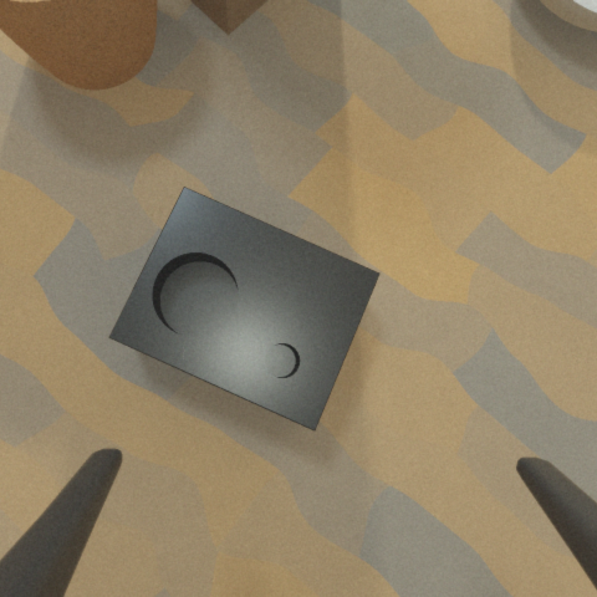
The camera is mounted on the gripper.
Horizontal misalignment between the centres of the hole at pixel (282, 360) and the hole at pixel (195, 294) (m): 0.039
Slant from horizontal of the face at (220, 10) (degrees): 90
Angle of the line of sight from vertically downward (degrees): 10
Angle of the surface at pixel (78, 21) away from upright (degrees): 6
